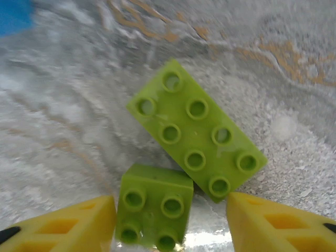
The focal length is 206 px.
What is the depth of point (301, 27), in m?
0.093
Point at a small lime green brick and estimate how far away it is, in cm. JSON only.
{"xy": [152, 209], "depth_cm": 8.7}
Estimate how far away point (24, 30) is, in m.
0.105
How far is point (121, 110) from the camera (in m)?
0.105
